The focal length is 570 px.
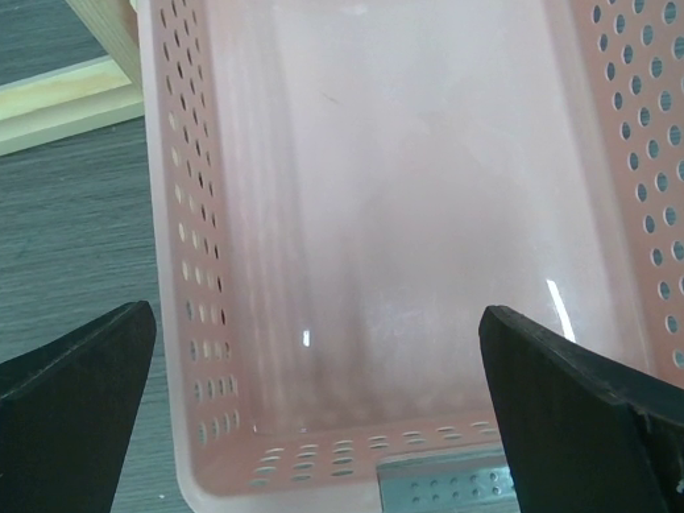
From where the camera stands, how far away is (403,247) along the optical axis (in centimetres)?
28.0

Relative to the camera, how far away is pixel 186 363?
196 mm

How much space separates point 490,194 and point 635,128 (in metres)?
0.069

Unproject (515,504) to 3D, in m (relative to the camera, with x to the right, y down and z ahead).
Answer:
(0.079, 0.113, 0.262)

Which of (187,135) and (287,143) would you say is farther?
(287,143)

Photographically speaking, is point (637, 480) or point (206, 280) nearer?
point (637, 480)

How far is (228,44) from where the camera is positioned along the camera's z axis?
299 mm

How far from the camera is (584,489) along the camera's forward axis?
0.309 feet

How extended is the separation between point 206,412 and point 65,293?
0.120 metres

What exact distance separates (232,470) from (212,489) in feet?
0.079

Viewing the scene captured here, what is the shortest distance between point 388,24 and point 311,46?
0.042 m

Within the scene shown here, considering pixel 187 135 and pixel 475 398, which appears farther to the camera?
pixel 475 398

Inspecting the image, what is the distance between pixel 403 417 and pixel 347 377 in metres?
0.032

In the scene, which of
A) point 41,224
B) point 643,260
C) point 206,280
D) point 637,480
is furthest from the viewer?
point 41,224

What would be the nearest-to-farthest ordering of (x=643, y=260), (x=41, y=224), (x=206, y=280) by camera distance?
(x=206, y=280) → (x=643, y=260) → (x=41, y=224)

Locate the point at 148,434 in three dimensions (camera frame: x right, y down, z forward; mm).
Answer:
(-92, 85, 269)

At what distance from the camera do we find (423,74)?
0.294m

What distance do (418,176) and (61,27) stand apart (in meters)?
0.213

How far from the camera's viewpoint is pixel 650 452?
0.076m

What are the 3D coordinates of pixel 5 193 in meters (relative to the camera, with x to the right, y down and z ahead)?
(-0.176, -0.033, 0.291)

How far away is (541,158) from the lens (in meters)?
0.286

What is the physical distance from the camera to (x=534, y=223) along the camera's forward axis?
0.281 metres

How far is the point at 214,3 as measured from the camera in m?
0.303
